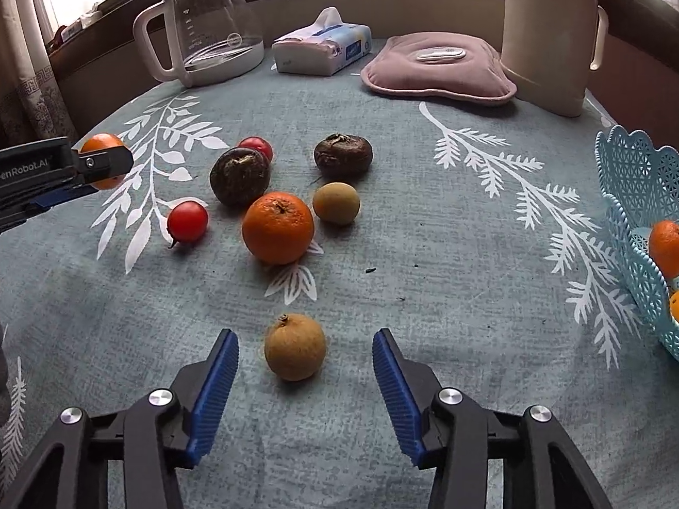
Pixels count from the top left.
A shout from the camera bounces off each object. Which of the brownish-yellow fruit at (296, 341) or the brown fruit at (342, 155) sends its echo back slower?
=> The brown fruit
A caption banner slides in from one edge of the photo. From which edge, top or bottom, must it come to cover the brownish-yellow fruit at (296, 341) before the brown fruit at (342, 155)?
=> Bottom
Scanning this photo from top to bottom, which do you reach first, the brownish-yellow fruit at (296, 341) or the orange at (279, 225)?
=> The orange
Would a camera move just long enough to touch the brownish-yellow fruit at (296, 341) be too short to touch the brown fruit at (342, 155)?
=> Yes
